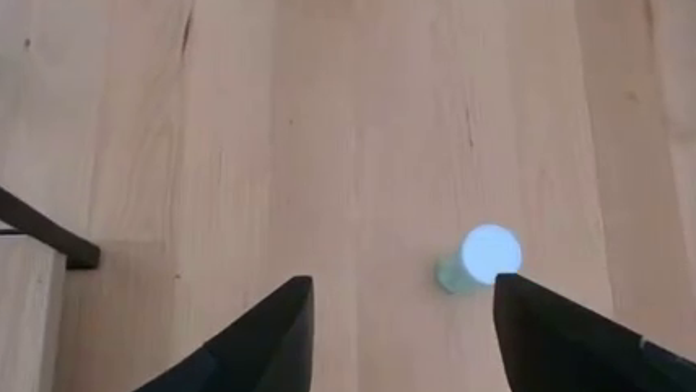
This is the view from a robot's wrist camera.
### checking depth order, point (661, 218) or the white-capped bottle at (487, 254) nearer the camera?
The white-capped bottle at (487, 254) is the nearer one.

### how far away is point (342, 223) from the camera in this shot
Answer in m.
It's 0.290 meters away.

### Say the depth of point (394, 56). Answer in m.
Its depth is about 0.320 meters.

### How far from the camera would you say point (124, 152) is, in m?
Point (124, 152) sits about 0.294 meters away.

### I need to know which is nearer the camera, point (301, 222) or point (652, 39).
point (301, 222)

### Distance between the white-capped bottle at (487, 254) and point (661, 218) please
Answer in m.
About 0.144 meters apart.

